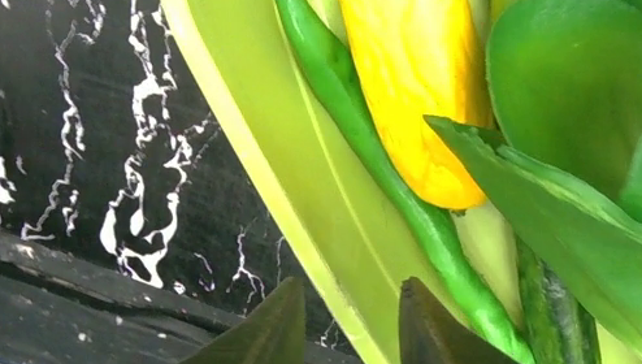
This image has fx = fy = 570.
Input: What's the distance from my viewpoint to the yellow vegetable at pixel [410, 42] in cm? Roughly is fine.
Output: 20cm
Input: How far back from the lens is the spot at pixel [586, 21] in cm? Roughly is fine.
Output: 18cm
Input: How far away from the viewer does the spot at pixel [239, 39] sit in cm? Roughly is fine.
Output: 20cm
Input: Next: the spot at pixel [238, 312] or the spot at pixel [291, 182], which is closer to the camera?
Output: The spot at pixel [291, 182]
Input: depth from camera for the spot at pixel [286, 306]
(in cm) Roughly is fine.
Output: 12cm
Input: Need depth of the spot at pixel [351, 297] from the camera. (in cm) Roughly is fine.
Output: 20cm
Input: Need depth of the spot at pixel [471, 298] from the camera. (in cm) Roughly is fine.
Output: 25cm
